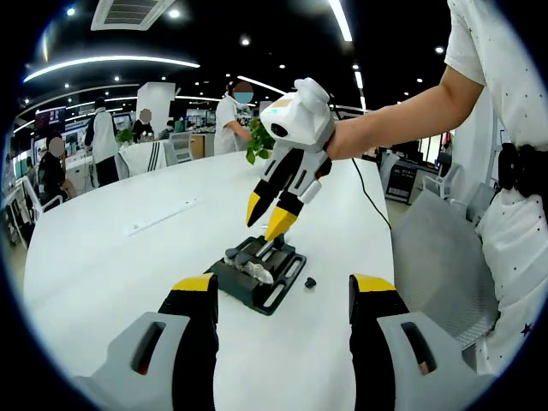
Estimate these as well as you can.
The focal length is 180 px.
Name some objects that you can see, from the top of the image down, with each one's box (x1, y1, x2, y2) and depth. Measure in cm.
1. green potted plant: [246, 117, 275, 164]; 82.6 cm
2. small black knob: [271, 123, 288, 138]; 20.5 cm
3. white office chair: [169, 132, 194, 164]; 292.0 cm
4. white ruler: [125, 199, 198, 236]; 45.1 cm

